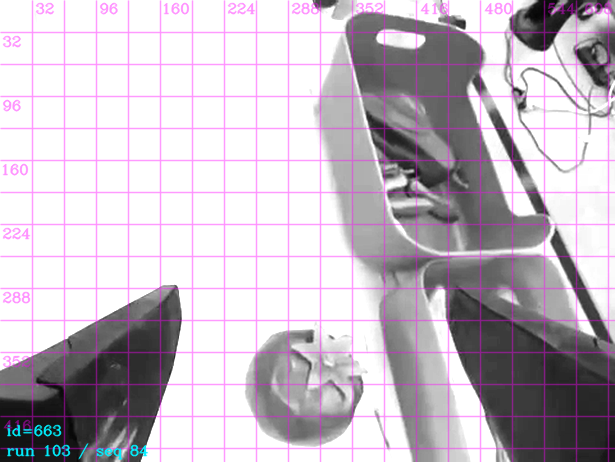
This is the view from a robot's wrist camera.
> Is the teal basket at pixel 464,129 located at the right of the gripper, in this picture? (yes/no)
Yes.
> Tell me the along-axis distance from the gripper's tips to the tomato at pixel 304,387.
81 millimetres.
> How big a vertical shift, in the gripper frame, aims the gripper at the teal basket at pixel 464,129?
Up 12 millimetres.
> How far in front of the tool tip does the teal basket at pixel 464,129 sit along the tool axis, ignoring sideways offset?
288 millimetres.
